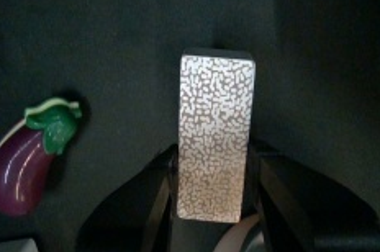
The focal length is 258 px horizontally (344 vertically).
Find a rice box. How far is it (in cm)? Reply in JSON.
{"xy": [216, 134], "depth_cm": 13.3}
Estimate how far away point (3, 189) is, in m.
0.189
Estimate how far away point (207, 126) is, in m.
0.132
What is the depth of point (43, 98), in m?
0.210
